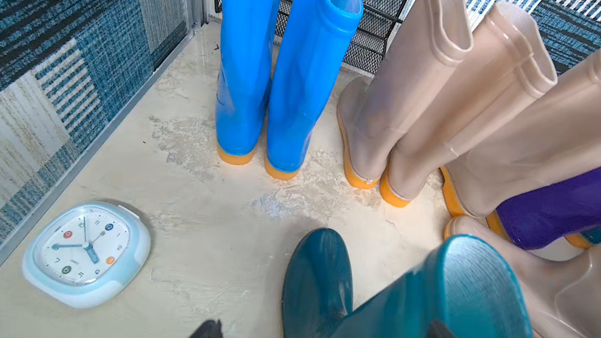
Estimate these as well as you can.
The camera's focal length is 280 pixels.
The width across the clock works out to 4 inches.
